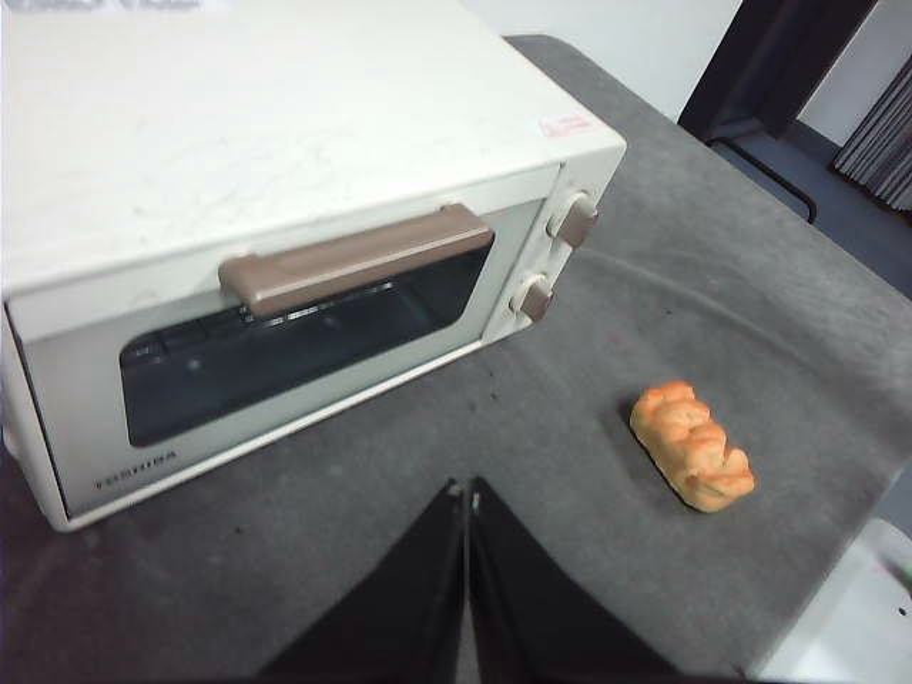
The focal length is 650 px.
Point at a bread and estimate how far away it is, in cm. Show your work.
Pixel: (693, 443)
Edge pixels: (644, 391), (733, 502)
Size in the image = sqrt((733 - 644)^2 + (502 - 391)^2) = 142 px
Actual size: about 10.6 cm
Distance from the camera = focal length * actual size / size in the image = 650 * 10.6 / 142 = 48.5 cm
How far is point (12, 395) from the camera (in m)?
0.25
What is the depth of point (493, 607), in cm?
8.0
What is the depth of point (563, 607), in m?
0.08
